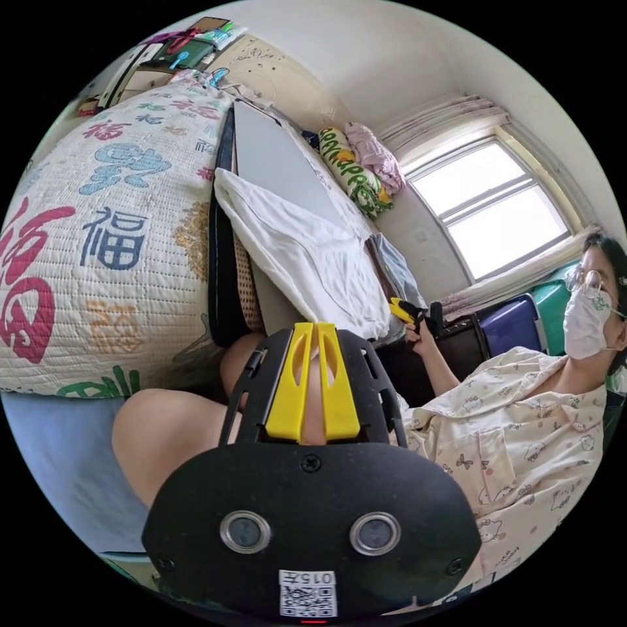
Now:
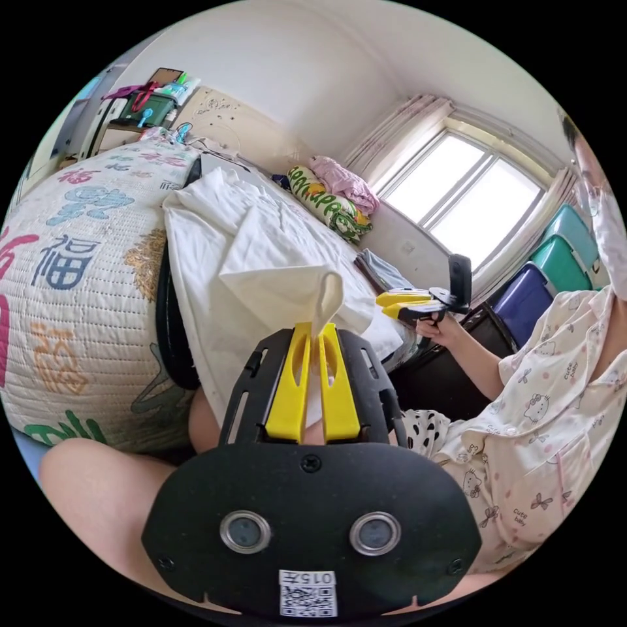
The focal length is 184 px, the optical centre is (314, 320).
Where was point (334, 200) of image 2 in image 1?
[361, 172]
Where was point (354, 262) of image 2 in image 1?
[365, 243]
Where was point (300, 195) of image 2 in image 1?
[328, 158]
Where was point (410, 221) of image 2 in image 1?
[431, 212]
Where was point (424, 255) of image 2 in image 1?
[434, 249]
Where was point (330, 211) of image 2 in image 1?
[355, 182]
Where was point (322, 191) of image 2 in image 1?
[352, 159]
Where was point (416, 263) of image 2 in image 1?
[424, 254]
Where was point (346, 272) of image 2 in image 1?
[355, 256]
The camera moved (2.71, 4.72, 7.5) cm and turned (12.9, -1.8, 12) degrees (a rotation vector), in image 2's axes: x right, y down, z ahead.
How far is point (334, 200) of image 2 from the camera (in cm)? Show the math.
Same point in image 1: (361, 172)
Lens distortion: too large to triangulate
Depth by eye ≈ 145.7 cm
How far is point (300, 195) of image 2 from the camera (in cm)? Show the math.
Same point in image 1: (328, 158)
Lens distortion: too large to triangulate
Depth by eye ≈ 165.2 cm
